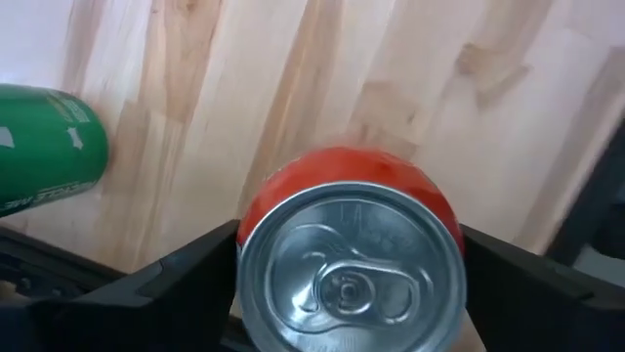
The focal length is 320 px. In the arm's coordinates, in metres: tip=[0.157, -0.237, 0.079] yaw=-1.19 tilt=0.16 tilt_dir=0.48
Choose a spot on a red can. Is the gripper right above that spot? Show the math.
Red can: at (349, 256)
Going straight down, the gripper lands at: (344, 234)
Offset right in the image: about -0.001 m
Offset up in the image: about 0.006 m (measured in the arm's xy plane; from this camera angle, the point appears below the landing spot)
Image right, in the arm's axes = (cos(yaw), sin(yaw)) = (cos(-1.19), sin(-1.19)) = (0.372, -0.928)
Image up, in the arm's axes = (-sin(yaw), cos(yaw)) = (0.928, 0.372)
Move = offset right * image right + offset up * image up = -0.001 * (0.372, -0.928) + 0.006 * (0.928, 0.372) = (0.005, 0.003) m
Goal = tip + move = (0.157, -0.237) + (0.005, 0.003) = (0.162, -0.234) m
Length of the move = sqrt(0.005^2 + 0.003^2) = 0.006 m
Lined up (within 0.02 m)? 0.006 < 0.02, so yes
